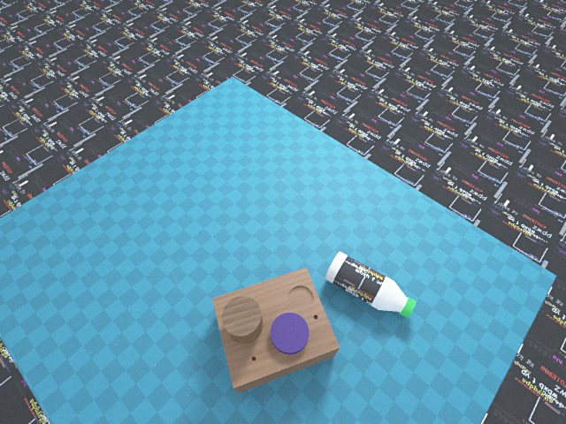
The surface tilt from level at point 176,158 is 0°.
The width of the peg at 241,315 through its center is 53 millimeters.
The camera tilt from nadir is 33°.
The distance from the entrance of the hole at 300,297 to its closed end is 4 millimeters.
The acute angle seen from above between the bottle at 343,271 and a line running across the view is 33°.
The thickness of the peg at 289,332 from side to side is 54 millimeters.
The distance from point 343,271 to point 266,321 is 149 millimeters.
